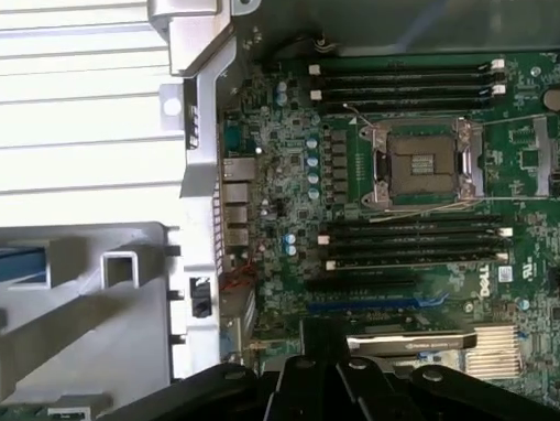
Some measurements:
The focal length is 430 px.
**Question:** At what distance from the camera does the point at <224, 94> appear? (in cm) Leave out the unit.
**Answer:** 26

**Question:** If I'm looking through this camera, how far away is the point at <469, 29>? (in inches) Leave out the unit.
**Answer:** 12

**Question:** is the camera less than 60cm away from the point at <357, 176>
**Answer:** yes

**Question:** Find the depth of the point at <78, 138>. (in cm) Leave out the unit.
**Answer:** 38

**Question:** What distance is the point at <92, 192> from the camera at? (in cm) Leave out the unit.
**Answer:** 38

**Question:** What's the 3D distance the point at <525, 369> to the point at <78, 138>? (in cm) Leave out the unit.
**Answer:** 43

